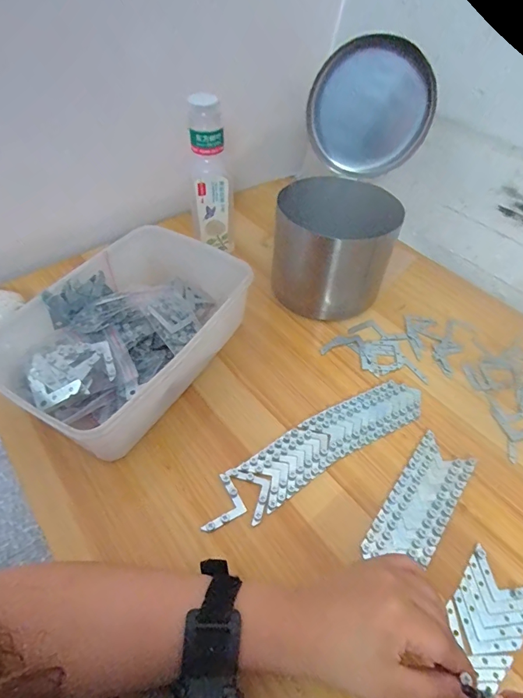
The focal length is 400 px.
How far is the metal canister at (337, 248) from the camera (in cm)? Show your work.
Opposite edges: (337, 177), (337, 321)
Real size ≈ 18.7 cm
Size in pixels = 321 - 177 = 144 px
Depth = focal length · real size / size in pixels = 400 · 18.7 / 144 = 51.9 cm
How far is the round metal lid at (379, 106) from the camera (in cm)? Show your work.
Opposite edges: (371, 33), (371, 178)
Real size ≈ 17.5 cm
Size in pixels = 178 - 33 = 145 px
Depth = focal length · real size / size in pixels = 400 · 17.5 / 145 = 48.3 cm
